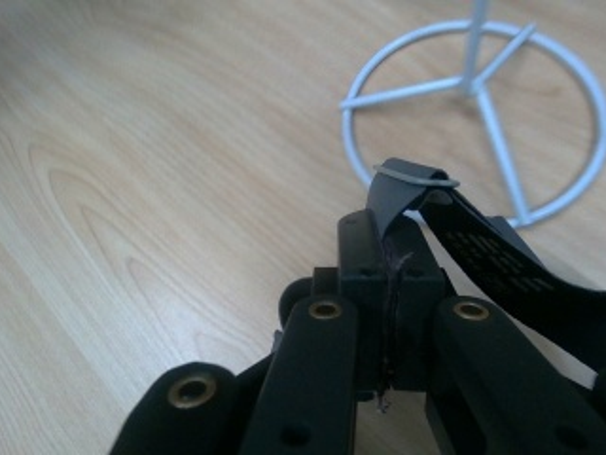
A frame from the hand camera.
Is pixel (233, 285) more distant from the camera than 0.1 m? Yes
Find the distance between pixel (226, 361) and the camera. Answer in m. Around 0.199 m.
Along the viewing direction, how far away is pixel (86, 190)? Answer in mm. About 255 mm.
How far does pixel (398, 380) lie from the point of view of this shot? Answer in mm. Its depth is about 82 mm.
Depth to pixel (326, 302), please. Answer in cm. Looks like 7.7 cm.
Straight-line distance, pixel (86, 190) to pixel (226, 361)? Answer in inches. Around 5.5 in, point to point.
